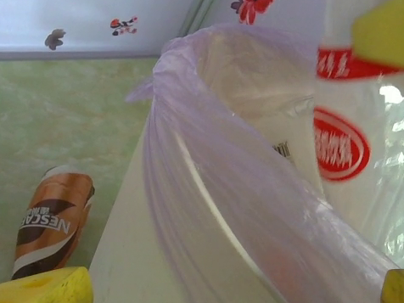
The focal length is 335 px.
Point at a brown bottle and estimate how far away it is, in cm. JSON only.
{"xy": [50, 220], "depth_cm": 32.4}
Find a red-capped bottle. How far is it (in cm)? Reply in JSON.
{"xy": [368, 144], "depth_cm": 15.8}
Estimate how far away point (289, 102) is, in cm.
27.1
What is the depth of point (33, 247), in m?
0.310
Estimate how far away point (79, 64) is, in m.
0.600
